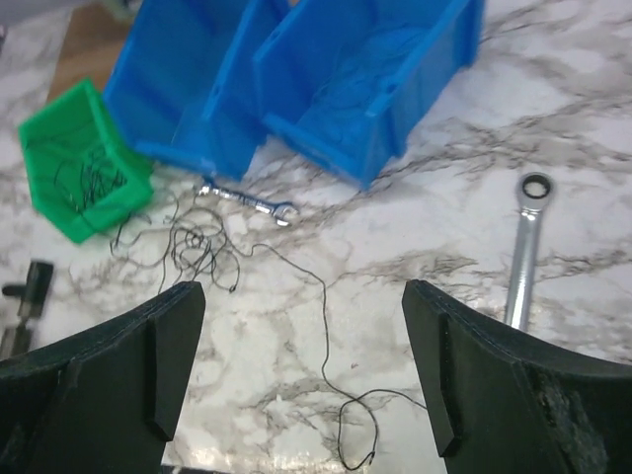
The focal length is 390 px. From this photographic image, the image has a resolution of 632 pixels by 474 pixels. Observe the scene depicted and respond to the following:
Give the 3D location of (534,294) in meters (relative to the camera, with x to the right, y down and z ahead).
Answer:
(0.197, 0.051, 0.350)

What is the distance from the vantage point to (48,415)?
0.064 meters

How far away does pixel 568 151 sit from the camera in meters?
0.380

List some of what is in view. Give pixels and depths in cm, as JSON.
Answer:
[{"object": "small wrench", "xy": [248, 197], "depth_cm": 46.4}, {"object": "ratchet wrench", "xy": [523, 248], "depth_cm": 36.0}]

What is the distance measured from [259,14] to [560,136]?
0.332 metres

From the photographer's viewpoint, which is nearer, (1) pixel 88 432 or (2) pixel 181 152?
(1) pixel 88 432

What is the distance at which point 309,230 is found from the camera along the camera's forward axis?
0.433m

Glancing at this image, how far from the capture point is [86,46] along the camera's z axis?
63.2cm

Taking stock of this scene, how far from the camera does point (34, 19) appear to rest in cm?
72.6

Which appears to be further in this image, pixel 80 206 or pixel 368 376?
pixel 80 206

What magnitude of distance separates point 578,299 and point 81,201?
592 mm

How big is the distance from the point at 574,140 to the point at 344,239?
250 mm

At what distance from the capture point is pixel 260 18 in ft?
1.320

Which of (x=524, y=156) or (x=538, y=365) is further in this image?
(x=524, y=156)

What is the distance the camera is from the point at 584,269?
13.59 inches

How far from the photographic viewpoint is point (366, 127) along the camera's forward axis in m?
0.335

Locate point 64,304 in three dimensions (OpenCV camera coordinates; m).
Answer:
(-0.330, 0.085, 0.498)

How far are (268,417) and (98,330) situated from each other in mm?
327
